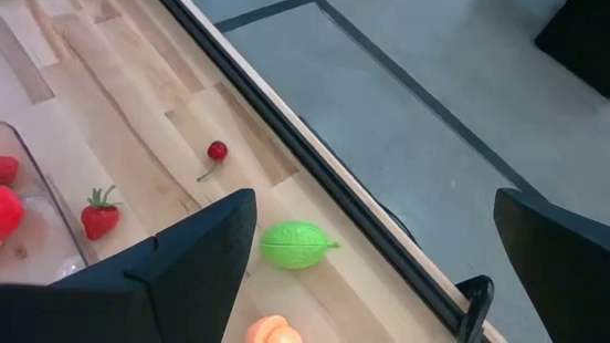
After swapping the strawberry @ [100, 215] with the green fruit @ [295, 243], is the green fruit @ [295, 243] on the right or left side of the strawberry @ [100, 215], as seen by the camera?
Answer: left
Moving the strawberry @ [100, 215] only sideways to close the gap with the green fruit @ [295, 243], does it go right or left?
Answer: right
